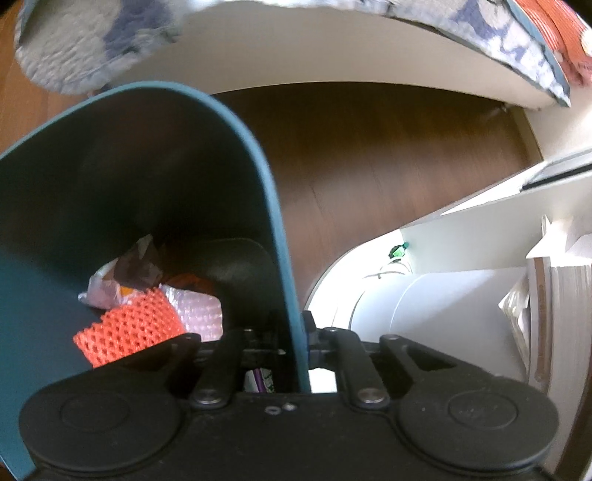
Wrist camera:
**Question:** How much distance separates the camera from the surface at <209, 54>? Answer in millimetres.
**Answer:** about 161 millimetres

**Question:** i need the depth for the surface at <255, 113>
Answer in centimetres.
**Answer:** about 42.2 centimetres

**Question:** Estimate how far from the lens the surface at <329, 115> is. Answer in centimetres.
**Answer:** about 46.3 centimetres

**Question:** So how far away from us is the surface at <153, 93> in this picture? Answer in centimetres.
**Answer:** about 7.2 centimetres

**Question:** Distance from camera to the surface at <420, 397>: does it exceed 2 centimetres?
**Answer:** yes

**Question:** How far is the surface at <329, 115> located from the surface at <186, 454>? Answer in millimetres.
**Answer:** about 526 millimetres

